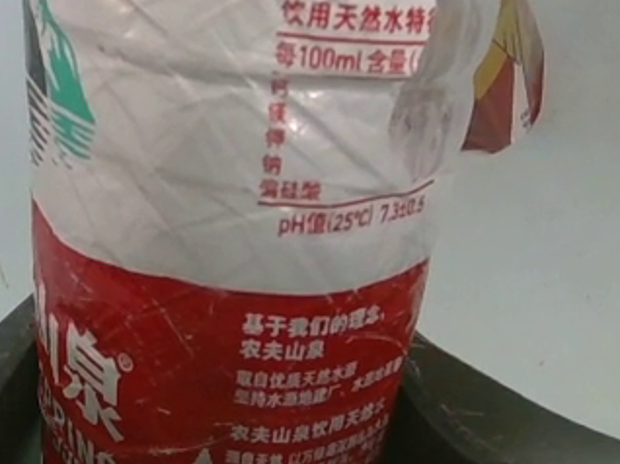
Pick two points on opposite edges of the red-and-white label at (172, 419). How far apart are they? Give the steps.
Real size: about 4.4 cm
Endpoints: (42, 401), (380, 448)
Size in pixels = sqrt((380 - 42)^2 + (448 - 401)^2) = 341 px
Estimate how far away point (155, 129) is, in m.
0.072
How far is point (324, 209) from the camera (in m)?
0.075
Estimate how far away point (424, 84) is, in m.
0.073
